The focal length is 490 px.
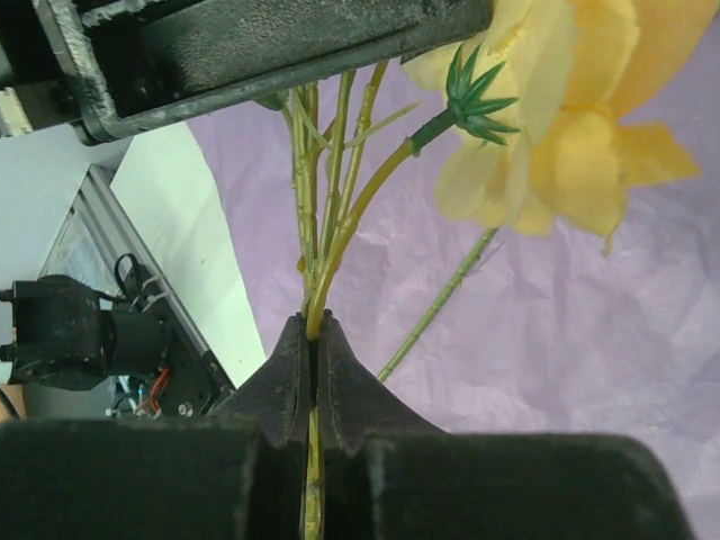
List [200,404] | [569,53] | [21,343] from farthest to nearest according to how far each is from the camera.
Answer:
[200,404]
[21,343]
[569,53]

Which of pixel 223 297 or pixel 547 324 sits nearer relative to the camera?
pixel 547 324

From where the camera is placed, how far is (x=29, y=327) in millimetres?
357

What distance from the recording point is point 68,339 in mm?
368

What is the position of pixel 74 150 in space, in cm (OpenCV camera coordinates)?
(-37.8, -15.9, 61.1)

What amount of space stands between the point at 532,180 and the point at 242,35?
2.77 inches

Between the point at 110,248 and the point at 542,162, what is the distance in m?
0.57

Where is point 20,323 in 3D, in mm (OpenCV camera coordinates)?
(-264, 42, 355)

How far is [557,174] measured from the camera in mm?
110

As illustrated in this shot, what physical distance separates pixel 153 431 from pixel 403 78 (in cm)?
35.8

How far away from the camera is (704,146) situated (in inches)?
9.80

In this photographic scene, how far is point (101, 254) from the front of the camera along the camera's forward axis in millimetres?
579

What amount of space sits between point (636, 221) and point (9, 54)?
273 millimetres

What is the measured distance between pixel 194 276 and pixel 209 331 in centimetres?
6.3

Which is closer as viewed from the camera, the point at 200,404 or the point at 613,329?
the point at 613,329

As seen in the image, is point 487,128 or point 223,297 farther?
point 223,297

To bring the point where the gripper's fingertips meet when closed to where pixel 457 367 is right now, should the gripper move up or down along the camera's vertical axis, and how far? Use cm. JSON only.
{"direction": "down", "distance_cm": 4.3}

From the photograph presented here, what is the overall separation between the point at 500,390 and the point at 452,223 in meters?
0.11

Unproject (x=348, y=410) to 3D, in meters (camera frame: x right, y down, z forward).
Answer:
(-0.002, 0.023, 0.079)

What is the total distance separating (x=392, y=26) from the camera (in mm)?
94

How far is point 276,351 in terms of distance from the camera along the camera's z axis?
111 millimetres

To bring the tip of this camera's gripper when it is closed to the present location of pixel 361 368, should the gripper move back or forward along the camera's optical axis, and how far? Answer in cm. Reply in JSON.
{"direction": "back", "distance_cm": 4.7}

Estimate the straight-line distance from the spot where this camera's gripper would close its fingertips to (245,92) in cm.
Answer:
7.4

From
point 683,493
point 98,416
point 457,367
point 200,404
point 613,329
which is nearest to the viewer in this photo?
point 683,493

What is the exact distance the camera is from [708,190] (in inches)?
9.62

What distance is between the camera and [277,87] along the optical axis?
0.10 m

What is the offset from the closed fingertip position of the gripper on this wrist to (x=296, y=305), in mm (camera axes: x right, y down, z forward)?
(-34, 10, 214)
